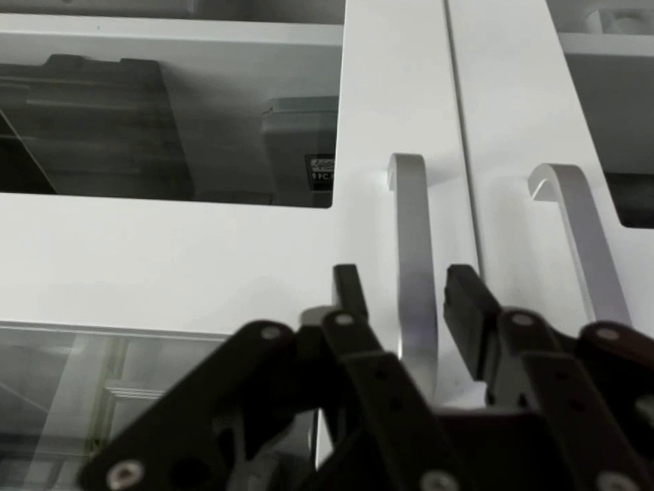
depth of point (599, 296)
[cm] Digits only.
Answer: 18.1
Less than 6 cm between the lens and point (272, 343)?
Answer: No.
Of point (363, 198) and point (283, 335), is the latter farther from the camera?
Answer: No.
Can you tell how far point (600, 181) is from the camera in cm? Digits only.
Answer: 24.4
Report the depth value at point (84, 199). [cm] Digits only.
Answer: 23.9
